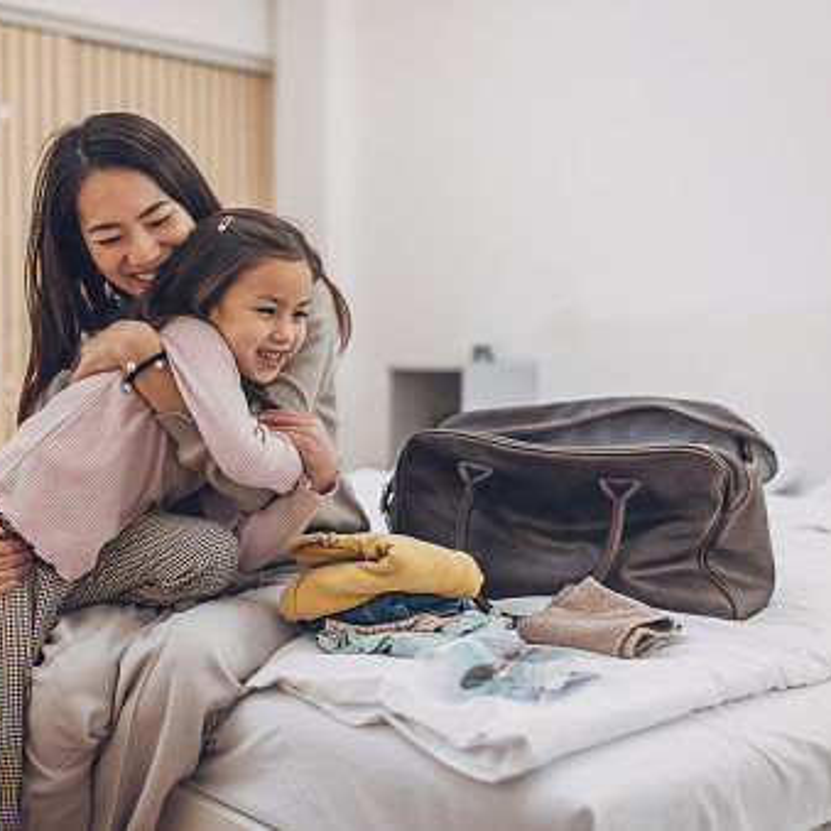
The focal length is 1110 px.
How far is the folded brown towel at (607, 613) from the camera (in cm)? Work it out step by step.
Edge pixels: (523, 616), (667, 640)
True span ≈ 17.7 cm
Span in the image = √((667 − 523)² + (640 − 616)²) = 146 px
Distance from the camera = focal length × true span ÷ span in the image = 1110 × 17.7 ÷ 146 = 134.6 cm
